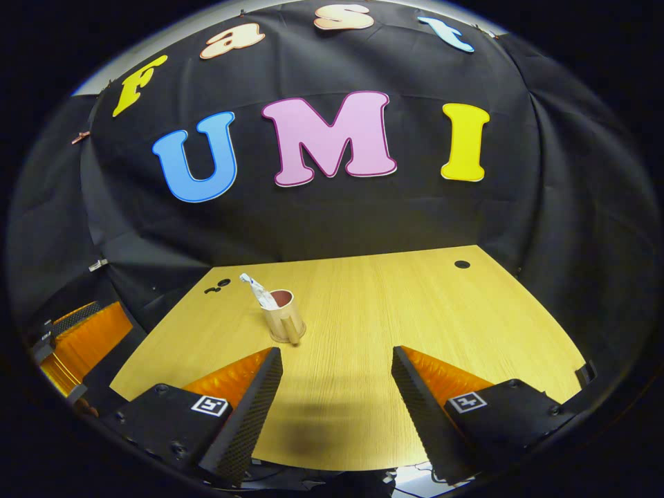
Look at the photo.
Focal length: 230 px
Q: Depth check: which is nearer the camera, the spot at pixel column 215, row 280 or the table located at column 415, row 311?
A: The table located at column 415, row 311
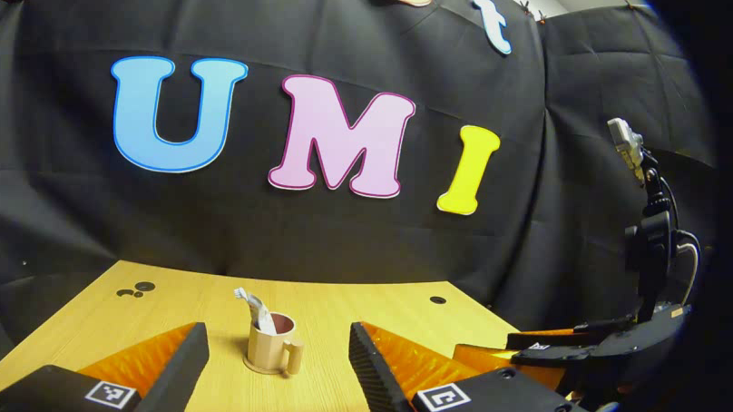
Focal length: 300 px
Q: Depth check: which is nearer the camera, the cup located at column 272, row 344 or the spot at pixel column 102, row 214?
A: The cup located at column 272, row 344
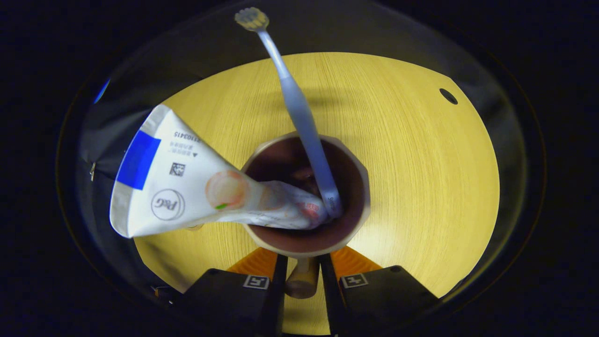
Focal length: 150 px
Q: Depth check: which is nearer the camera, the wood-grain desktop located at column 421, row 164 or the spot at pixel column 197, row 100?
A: The wood-grain desktop located at column 421, row 164
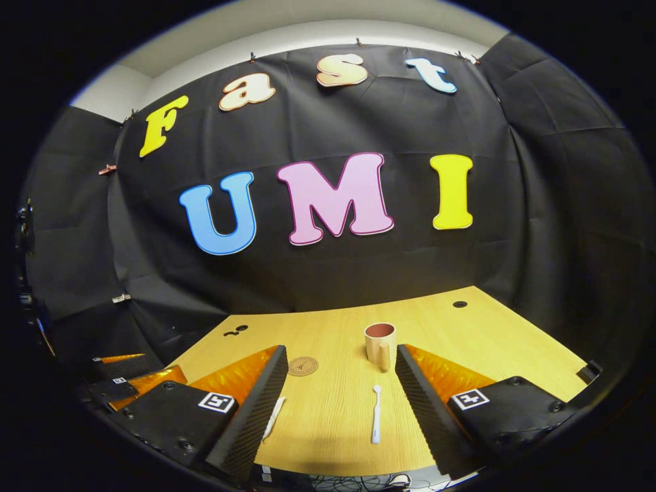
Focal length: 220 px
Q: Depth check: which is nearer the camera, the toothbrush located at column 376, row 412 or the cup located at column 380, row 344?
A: The toothbrush
